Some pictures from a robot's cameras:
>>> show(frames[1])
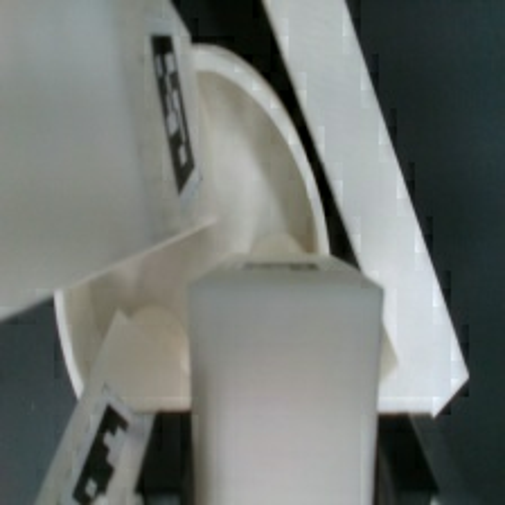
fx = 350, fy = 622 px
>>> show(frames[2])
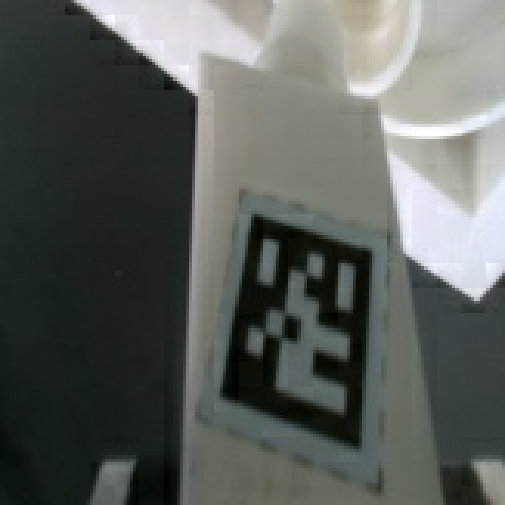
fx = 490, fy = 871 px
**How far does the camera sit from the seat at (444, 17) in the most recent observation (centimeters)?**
15.2

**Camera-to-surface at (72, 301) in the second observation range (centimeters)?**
26.4

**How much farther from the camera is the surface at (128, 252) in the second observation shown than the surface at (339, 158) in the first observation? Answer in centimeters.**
12.0

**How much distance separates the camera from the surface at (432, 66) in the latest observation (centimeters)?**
15.7

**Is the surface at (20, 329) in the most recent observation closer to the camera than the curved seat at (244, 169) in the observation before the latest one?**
No

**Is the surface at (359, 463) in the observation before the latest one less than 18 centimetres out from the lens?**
Yes

